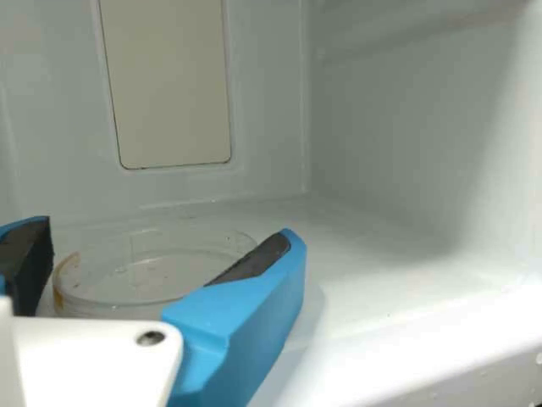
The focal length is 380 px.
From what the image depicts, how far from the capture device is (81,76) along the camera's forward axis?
23.5 centimetres

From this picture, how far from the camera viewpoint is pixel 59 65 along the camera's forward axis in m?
0.23

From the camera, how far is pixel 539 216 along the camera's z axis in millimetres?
160

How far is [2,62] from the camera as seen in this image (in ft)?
0.72
